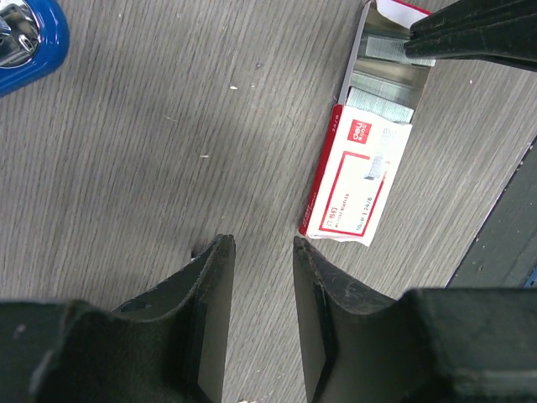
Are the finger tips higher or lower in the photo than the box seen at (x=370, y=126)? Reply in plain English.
In the photo, the finger tips appear lower than the box seen at (x=370, y=126).

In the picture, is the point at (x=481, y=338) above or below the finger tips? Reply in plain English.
The point at (x=481, y=338) appears below the finger tips in the picture.

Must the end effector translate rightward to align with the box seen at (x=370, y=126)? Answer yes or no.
Yes.

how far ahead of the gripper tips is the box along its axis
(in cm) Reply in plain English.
About 4.7 centimetres.

